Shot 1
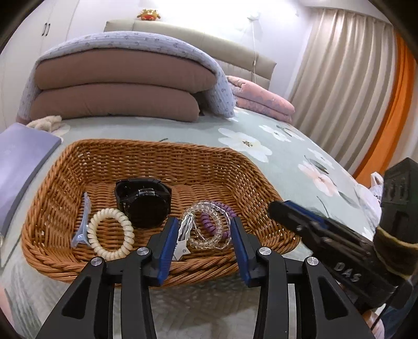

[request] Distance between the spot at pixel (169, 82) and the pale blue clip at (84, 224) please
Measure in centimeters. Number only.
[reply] 45.6
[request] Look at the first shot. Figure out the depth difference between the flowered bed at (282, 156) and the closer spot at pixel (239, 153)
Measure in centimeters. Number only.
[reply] 24.9
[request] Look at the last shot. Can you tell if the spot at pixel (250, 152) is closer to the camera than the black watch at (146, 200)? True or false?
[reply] False
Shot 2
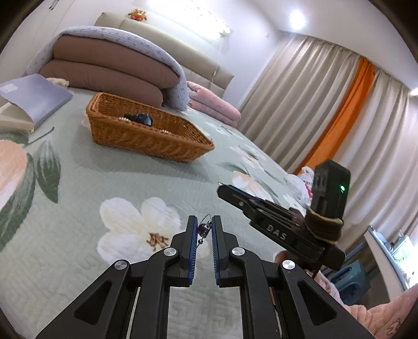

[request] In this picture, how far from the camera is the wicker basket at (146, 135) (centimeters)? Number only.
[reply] 26.7
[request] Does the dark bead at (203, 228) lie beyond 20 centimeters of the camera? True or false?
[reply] False
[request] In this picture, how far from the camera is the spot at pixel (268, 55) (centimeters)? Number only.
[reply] 194.3
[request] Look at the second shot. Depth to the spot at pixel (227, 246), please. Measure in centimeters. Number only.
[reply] 8.6
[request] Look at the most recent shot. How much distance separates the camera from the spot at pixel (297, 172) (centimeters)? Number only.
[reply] 167.8
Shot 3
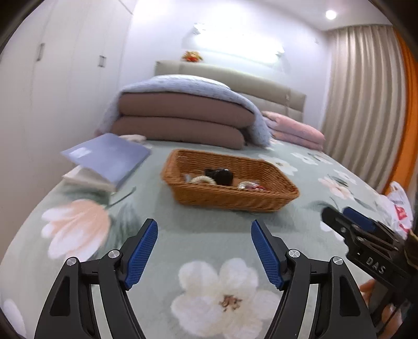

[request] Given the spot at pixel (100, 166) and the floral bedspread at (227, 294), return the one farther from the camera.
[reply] spot at pixel (100, 166)
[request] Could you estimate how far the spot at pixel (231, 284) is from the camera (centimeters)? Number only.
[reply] 18.0
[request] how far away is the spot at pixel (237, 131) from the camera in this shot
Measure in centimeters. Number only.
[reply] 72.8
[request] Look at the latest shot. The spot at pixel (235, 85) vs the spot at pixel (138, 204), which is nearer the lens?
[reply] spot at pixel (138, 204)
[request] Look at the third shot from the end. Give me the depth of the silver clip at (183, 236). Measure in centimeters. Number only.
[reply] 16.0
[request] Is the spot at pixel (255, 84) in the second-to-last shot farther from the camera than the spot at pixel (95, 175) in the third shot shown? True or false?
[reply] True
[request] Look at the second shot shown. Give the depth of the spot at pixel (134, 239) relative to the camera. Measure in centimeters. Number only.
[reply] 15.7
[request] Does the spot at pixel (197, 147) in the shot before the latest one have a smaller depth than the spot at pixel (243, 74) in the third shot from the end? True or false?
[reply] True
